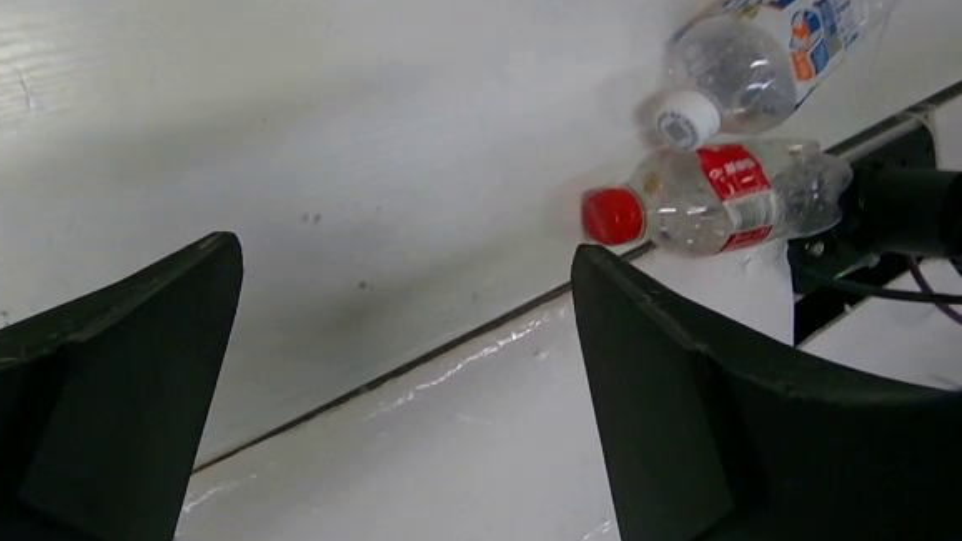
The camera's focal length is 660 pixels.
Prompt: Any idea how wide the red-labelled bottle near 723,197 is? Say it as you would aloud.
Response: six centimetres

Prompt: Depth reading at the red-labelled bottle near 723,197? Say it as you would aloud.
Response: thirty-four centimetres

